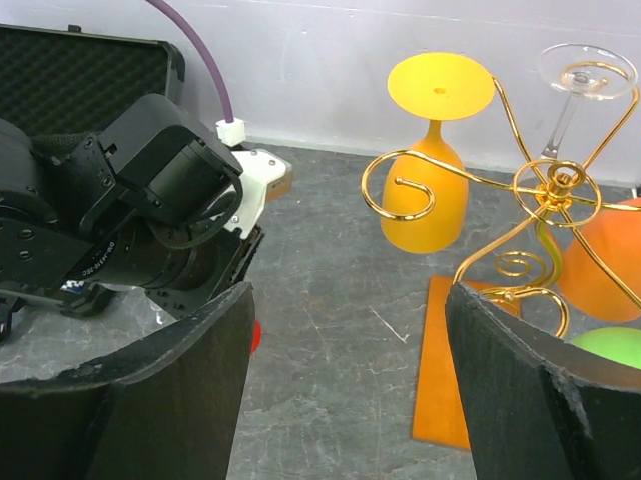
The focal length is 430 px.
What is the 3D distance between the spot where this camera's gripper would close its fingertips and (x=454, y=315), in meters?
0.04

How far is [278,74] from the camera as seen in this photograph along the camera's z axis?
70.8cm

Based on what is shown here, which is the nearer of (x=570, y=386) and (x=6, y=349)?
(x=570, y=386)

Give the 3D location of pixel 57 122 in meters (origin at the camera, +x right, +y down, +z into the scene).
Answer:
(-0.415, -0.187, 0.718)

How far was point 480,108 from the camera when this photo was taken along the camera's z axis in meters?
0.28

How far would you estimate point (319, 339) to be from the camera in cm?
56.3

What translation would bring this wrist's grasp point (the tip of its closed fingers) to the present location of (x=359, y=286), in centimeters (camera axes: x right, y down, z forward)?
(4.5, 4.8, 45.6)

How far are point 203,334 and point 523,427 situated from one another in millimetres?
70

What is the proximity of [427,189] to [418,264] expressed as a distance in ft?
0.95

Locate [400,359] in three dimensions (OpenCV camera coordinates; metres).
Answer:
(0.101, 0.151, 0.539)

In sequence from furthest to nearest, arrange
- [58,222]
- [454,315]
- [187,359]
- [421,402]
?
1. [421,402]
2. [58,222]
3. [454,315]
4. [187,359]

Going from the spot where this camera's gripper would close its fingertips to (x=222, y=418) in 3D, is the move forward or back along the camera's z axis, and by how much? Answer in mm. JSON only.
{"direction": "back", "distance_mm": 36}

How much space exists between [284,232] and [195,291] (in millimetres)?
328

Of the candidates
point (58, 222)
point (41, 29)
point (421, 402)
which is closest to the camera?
point (58, 222)

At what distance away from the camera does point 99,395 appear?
61 mm

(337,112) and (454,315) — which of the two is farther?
(337,112)

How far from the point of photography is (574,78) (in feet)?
0.99

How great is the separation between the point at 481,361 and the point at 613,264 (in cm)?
28.3

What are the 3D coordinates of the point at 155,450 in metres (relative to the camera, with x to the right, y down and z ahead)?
(-0.028, 0.037, 0.077)

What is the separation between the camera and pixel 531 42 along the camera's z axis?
564mm

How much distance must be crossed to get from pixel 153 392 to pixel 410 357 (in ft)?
1.64

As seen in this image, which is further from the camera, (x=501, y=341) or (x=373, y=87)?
(x=373, y=87)

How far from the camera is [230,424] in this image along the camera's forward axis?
4.73 inches

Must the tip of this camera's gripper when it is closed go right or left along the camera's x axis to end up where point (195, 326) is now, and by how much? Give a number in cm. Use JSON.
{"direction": "left", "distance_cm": 4.0}

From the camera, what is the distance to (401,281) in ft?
1.98

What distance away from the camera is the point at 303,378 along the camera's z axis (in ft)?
1.76

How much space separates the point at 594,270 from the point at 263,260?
1.427ft
